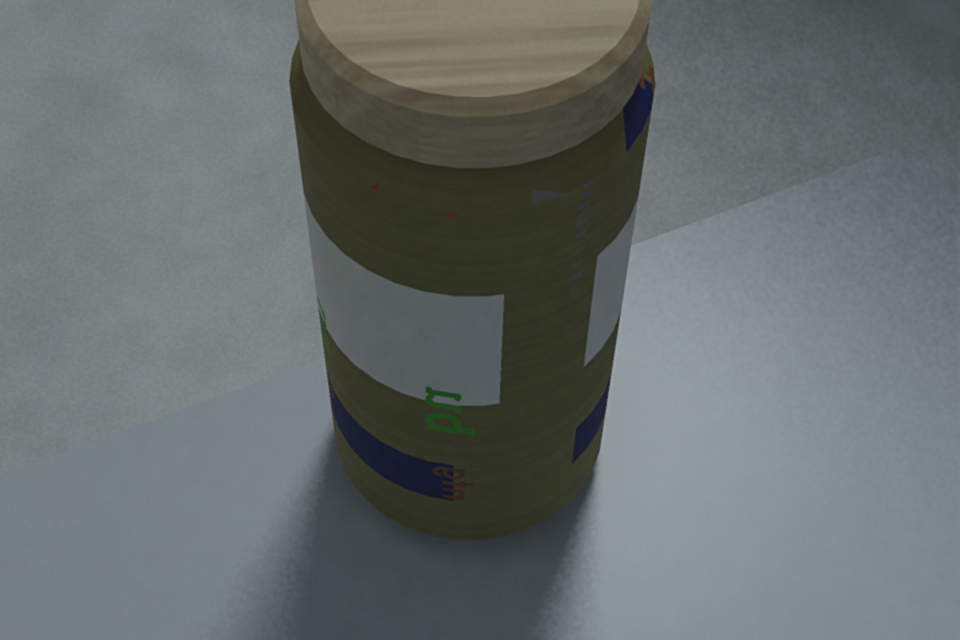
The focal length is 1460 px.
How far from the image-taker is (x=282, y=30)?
1.353 ft

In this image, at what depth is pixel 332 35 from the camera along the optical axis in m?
0.217

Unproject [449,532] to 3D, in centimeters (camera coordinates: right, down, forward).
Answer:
(-0.6, 4.5, 30.8)

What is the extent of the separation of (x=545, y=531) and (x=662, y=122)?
0.424 feet

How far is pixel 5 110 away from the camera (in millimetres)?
393

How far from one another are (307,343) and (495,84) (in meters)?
0.149

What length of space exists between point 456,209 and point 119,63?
211 mm

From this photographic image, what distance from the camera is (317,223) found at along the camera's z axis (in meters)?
0.250

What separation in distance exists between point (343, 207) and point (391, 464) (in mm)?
75

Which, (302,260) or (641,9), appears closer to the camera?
(641,9)

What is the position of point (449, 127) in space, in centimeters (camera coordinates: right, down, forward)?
(-0.4, -2.8, 21.3)

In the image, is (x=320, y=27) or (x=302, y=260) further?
(x=302, y=260)

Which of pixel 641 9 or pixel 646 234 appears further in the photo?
pixel 646 234

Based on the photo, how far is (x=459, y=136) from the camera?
0.702ft

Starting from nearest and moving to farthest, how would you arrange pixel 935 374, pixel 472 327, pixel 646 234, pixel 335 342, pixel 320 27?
pixel 320 27, pixel 472 327, pixel 335 342, pixel 935 374, pixel 646 234

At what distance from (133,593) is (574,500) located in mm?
97

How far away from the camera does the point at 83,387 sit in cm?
34.0

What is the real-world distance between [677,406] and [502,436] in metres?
0.073

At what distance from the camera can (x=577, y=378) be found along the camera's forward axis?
0.902 ft

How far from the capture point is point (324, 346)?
11.41 inches

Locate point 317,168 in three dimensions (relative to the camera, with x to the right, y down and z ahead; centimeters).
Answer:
(-2.6, -2.4, 23.5)

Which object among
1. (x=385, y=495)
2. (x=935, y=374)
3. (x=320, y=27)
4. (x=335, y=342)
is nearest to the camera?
(x=320, y=27)

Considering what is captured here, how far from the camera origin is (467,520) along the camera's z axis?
0.304 m
